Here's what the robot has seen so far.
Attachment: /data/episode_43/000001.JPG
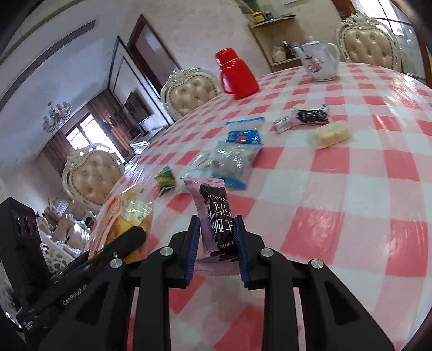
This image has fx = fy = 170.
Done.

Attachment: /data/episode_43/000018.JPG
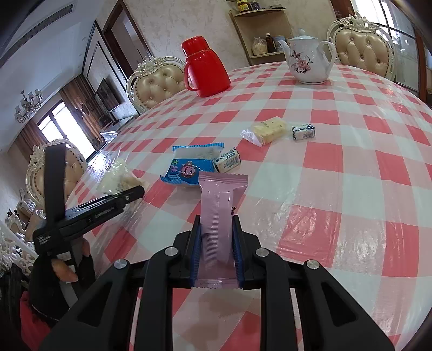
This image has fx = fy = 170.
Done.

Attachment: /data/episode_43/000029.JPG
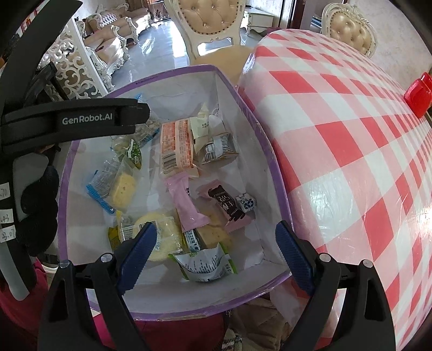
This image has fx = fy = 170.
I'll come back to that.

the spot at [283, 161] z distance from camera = 5.7 in.
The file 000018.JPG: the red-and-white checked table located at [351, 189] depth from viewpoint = 5.5 in.
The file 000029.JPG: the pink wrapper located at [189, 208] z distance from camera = 8.3 in.
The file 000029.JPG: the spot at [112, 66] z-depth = 50.8 in.
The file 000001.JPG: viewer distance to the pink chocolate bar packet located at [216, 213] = 4.2 in.
